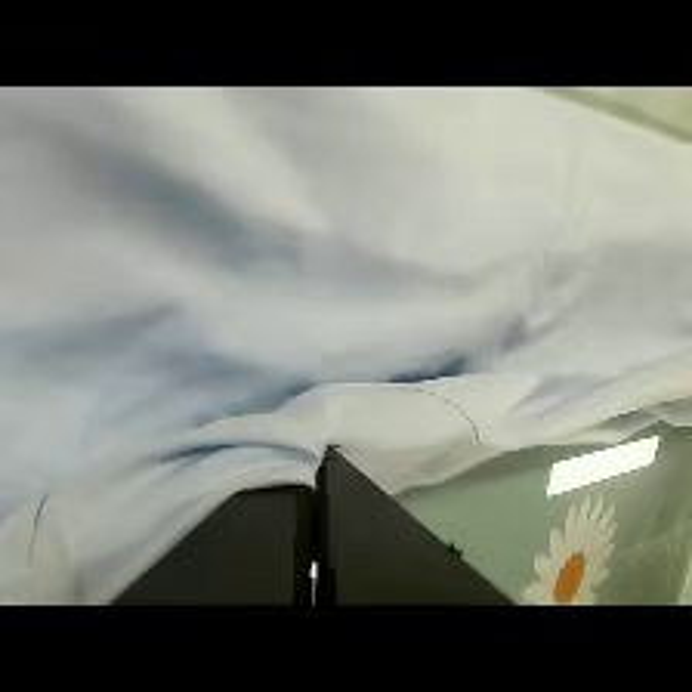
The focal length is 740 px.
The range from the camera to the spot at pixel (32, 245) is 0.219 meters.
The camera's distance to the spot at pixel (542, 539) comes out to 0.475 meters.
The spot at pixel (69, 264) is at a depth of 0.227 meters.
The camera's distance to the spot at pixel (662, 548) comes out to 0.602 meters.
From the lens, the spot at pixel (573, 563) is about 0.510 meters away.
